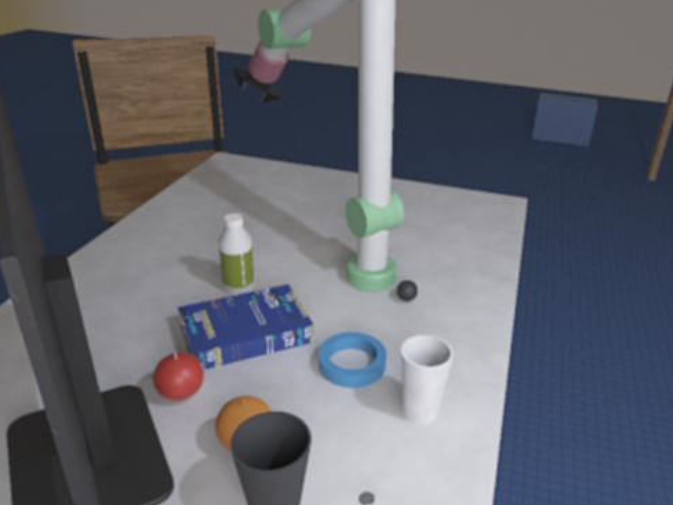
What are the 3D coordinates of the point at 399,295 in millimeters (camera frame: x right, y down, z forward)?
(113, 78, 1086)

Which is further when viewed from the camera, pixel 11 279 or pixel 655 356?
pixel 655 356

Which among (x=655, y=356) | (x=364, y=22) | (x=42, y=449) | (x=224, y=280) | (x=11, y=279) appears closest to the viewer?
(x=11, y=279)

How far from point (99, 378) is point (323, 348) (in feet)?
1.080

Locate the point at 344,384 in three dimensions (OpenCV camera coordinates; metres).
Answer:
(0.012, 0.195, 0.902)

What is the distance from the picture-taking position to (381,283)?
1117mm

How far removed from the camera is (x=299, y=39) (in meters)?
1.206

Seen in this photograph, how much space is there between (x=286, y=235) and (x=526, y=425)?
913 mm

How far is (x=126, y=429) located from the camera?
2.696 ft

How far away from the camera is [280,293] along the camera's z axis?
41.65 inches

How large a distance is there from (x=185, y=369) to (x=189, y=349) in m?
0.127

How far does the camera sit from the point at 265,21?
1.190m

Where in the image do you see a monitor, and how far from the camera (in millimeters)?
(29, 439), 808 millimeters

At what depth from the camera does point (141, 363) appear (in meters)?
0.951

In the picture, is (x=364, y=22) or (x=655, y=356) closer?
(x=364, y=22)

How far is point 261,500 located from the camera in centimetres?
68.0

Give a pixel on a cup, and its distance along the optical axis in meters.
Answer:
(424, 380), 0.790 meters

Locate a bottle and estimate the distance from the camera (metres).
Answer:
(236, 257), 1.073 metres

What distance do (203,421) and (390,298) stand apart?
410mm

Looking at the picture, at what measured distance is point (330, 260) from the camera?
122.4 cm
